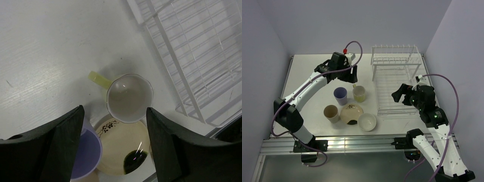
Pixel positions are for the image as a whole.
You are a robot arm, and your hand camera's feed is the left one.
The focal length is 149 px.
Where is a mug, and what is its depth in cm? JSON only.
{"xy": [129, 97], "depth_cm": 34.0}
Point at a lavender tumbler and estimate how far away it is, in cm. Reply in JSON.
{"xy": [85, 159], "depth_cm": 25.5}
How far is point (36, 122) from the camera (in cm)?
31.7
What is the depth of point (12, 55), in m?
0.291
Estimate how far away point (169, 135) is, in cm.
7.9
